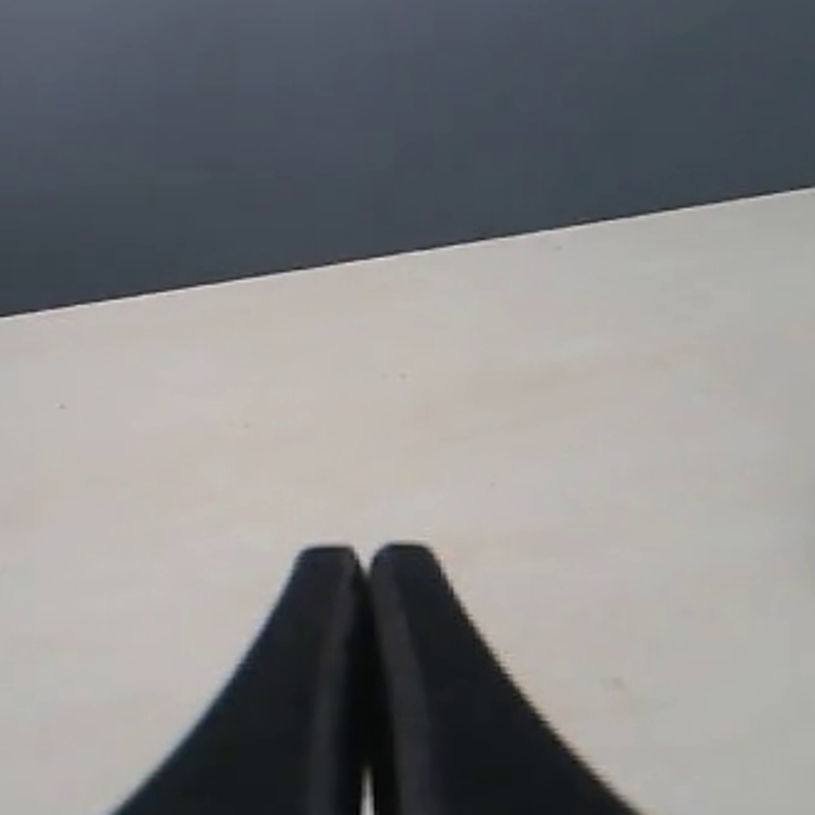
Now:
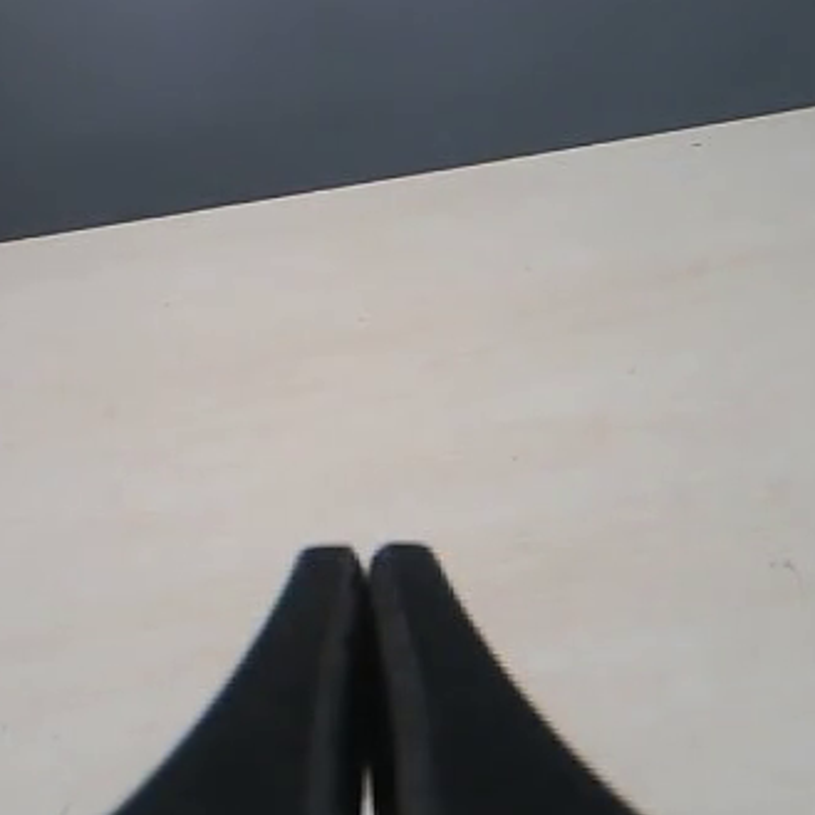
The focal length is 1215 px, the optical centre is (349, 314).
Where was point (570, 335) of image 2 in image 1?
[437, 449]
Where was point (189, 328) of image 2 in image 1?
[85, 434]
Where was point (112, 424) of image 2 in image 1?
[13, 537]
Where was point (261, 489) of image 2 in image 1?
[155, 606]
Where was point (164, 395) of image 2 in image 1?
[62, 506]
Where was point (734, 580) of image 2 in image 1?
[570, 699]
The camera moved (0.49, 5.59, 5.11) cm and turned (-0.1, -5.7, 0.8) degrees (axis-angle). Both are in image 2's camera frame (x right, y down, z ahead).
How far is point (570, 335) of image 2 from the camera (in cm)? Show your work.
Match in image 1: (437, 449)
Lens distortion: small
With the camera's turn undone = (437, 449) rotated by (0.1, 5.7, -0.8) degrees = (562, 446)
Parallax in y = 446 - 335 = 111 px
Pixels from centre = 446 - 314 = 132 px
Depth = (focal length * move down - pixels from centre * move ahead) / parallax = (1215 * 5.59 - 132 * 5.11) / 111 = (6791.85 - 674.52) / 111 = 6117.33 / 111 = 55.1 cm
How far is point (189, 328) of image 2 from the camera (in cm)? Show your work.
Match in image 1: (85, 434)
Lens distortion: small
With the camera's turn undone = (85, 434) rotated by (0.1, 5.7, -0.8) degrees = (211, 433)
Parallax in y = 433 - 328 = 105 px
Pixels from centre = 433 - 314 = 119 px
Depth = (focal length * move down - pixels from centre * move ahead) / parallax = (1215 * 5.59 - 119 * 5.11) / 105 = (6791.85 - 608.09) / 105 = 6183.76 / 105 = 58.9 cm
